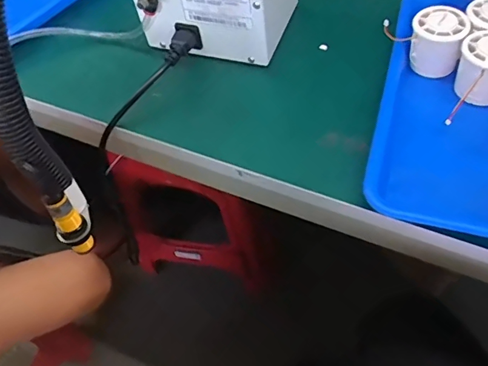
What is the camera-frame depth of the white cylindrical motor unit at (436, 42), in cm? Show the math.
Opposite edges: (439, 5), (439, 78)
True size parallel to the image plane ≈ 8.0 cm
Size in pixels = 78 - 5 = 73 px
Focal length ≈ 460 px
Distance from the camera = focal length · true size / size in pixels = 460 · 8.0 / 73 = 50.4 cm
